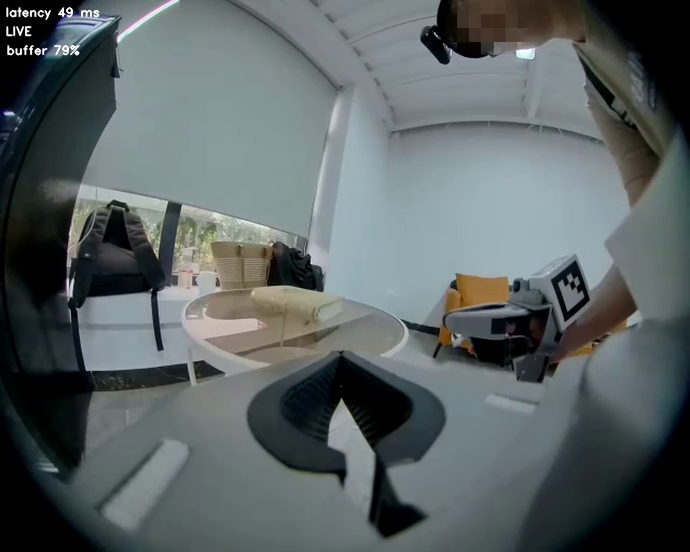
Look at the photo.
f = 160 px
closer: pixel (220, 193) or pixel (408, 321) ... Pixel (220, 193)
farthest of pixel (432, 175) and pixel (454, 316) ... Pixel (432, 175)
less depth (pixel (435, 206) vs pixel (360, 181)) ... Pixel (360, 181)
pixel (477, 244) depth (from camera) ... 1.5m
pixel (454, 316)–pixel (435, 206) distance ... 2.0m
